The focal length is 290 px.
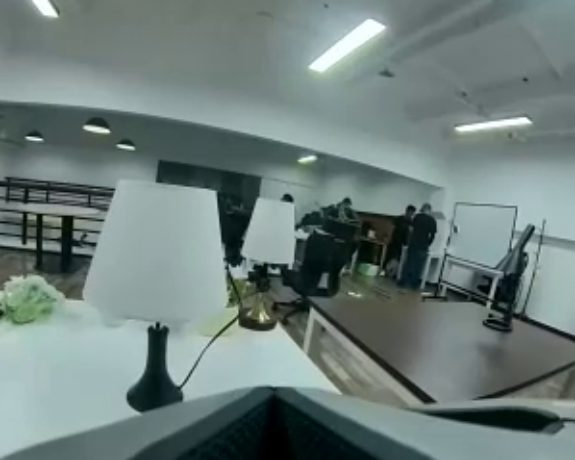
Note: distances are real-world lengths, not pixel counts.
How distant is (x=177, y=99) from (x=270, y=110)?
1.358 meters

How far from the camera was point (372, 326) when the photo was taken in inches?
39.89

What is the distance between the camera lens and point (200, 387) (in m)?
0.478

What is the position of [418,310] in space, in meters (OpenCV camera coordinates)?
(0.632, 0.384, 1.310)

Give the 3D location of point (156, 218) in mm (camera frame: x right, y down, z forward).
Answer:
(-159, -15, 333)

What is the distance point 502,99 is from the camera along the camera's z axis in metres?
3.647

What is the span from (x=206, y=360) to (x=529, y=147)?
5.775m

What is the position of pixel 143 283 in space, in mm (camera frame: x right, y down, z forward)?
(-172, 64, 319)

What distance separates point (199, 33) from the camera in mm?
3592

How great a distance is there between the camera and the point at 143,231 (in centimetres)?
32.8

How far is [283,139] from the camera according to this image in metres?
4.343

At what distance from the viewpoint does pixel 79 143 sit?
4.001 metres

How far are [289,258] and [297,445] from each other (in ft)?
2.388

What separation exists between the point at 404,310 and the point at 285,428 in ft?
4.351

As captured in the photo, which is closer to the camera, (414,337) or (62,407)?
(62,407)

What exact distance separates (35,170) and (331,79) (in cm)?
502.8

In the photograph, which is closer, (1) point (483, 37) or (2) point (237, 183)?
(1) point (483, 37)

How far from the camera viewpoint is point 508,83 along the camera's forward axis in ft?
10.680

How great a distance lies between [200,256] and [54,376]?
1.209 feet

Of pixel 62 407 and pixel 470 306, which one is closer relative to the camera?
pixel 62 407

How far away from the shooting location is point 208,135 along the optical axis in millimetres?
4825

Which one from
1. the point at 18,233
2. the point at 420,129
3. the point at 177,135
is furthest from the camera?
the point at 420,129

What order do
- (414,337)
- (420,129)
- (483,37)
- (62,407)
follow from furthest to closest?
(420,129) > (483,37) > (414,337) > (62,407)
